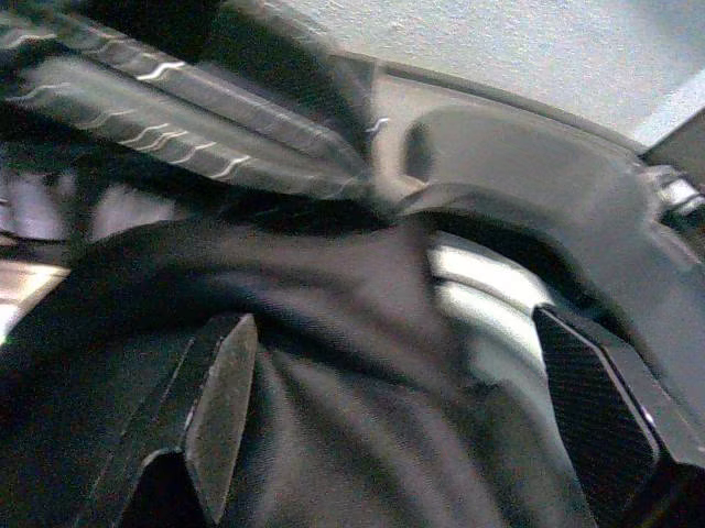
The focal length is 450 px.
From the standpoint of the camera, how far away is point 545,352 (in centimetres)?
10.2

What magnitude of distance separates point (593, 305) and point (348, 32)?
332 millimetres

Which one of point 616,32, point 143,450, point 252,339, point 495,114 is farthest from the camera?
point 616,32

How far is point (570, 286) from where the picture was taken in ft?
1.138

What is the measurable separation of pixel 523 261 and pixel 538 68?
0.883 feet

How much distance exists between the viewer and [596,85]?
50.8cm

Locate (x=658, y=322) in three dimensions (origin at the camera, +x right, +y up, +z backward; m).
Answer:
(0.214, -0.045, -0.311)

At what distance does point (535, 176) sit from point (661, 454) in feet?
0.915

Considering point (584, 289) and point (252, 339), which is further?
point (584, 289)

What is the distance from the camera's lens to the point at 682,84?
522mm

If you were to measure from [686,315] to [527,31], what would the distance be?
1.047 ft

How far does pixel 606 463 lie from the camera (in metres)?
0.074

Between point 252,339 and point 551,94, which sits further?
point 551,94

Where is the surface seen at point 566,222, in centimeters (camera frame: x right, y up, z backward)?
(16.2, 2.8, -33.7)

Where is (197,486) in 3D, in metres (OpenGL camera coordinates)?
(-0.024, -0.036, -0.069)

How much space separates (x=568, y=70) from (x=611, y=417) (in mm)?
517

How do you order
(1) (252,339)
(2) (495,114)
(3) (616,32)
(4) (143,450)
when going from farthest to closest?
(3) (616,32) → (2) (495,114) → (1) (252,339) → (4) (143,450)

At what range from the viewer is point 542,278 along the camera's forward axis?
0.336 meters

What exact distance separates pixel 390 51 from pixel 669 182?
0.912ft

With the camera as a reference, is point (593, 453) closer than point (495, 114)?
Yes

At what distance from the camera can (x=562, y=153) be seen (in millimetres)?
313

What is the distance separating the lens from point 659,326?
31.1cm

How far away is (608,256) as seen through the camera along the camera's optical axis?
0.335 metres
